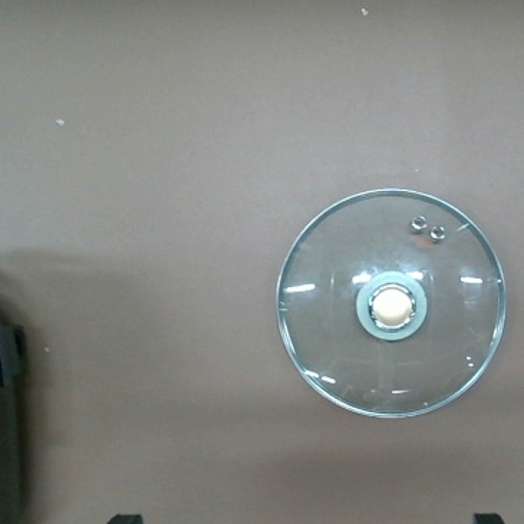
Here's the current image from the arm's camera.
The lid seen at (392,289) is at a depth of 54.5 cm.
The lid seen at (392,289) is roughly 23.8 cm across.
